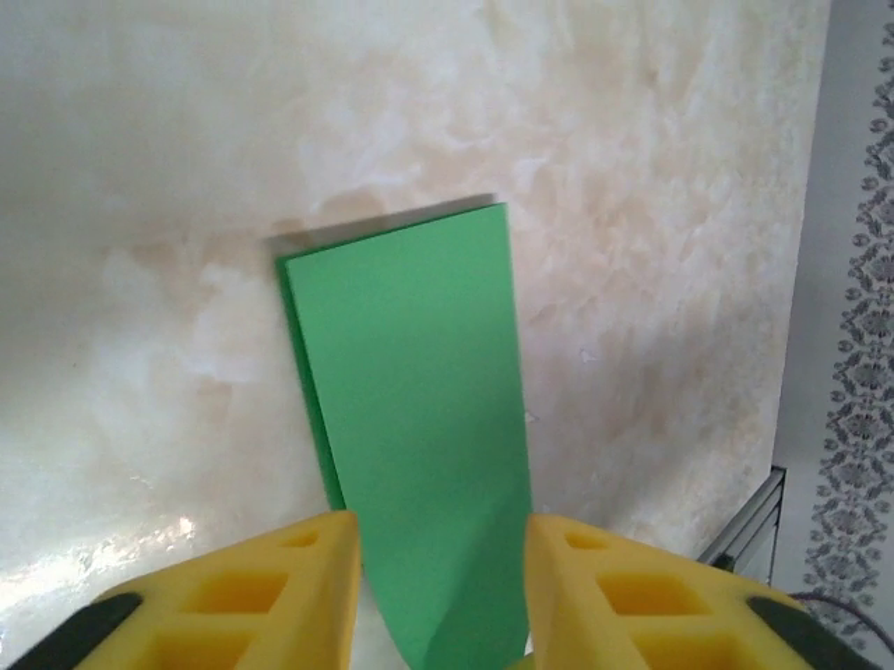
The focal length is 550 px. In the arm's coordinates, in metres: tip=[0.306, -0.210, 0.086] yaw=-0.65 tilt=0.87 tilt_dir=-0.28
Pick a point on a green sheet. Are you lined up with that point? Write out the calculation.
Green sheet: at (401, 314)
Where the gripper would land if it went straight down: (223, 432)
Error right in the image ≈ 0.063 m
Error up in the image ≈ 0.026 m
Image right, in the arm's axes = (cos(yaw), sin(yaw)) = (cos(-0.65), sin(-0.65)) = (0.796, -0.605)
Image up, in the arm's axes = (-sin(yaw), cos(yaw)) = (0.605, 0.796)
Move = error right × image right + error up × image up = 0.063 × (0.796, -0.605) + 0.026 × (0.605, 0.796) = (0.066, -0.017) m
Target = tip + move = (0.306, -0.210) + (0.066, -0.017) = (0.372, -0.227) m
Distance to move = √(0.066² + (-0.017)²) = 0.068 m
Lined up (within 0.02 m)? 0.068 ≥ 0.02, so no
